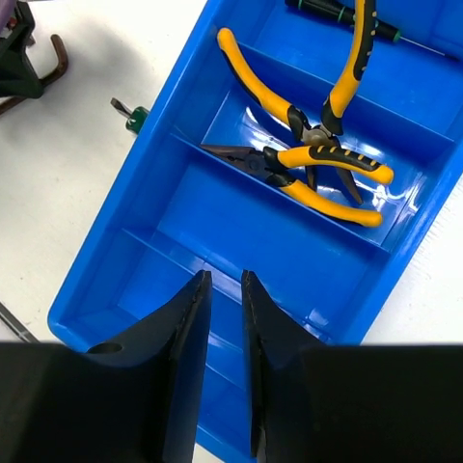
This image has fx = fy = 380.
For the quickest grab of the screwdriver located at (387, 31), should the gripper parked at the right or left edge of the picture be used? right
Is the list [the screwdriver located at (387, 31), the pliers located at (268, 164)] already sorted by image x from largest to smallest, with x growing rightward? yes
